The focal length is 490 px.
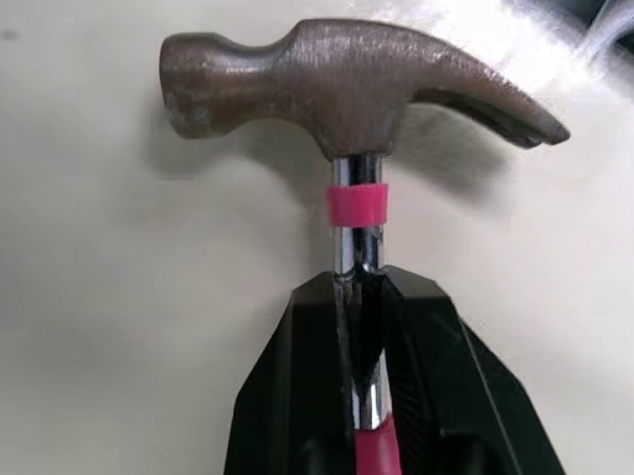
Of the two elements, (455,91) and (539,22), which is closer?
(455,91)

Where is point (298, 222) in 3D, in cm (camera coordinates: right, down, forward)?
(-0.4, -0.3, 10.9)

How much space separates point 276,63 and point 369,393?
2.52 inches

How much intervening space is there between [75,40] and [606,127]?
12.1cm

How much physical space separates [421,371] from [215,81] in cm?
5.6

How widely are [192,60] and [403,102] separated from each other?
0.04m

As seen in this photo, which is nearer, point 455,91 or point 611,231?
point 455,91

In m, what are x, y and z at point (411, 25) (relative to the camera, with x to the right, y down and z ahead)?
(0.021, -0.047, 0.107)

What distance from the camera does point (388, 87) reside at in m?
0.09

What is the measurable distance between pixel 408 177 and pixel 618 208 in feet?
0.17

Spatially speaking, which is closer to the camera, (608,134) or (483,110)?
(483,110)

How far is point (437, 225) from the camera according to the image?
4.37 inches

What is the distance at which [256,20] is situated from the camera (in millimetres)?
105

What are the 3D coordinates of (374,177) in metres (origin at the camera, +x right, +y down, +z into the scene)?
(0.011, -0.011, 0.091)

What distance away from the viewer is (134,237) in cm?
10.9

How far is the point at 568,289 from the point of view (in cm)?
11.6

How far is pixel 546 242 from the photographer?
0.11m

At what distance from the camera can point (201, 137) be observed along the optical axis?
9.1 centimetres

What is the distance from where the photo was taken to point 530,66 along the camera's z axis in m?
0.11

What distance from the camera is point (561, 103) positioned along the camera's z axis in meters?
0.11

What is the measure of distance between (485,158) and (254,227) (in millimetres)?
54
